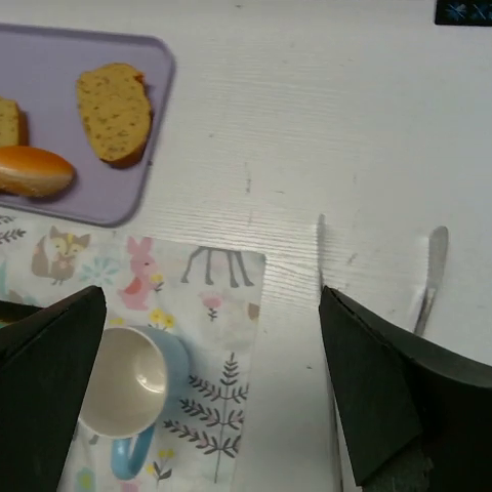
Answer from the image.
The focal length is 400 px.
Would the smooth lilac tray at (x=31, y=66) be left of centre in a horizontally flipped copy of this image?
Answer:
No.
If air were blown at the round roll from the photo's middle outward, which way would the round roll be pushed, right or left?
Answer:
Left.
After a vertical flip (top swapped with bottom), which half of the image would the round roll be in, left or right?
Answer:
Left.
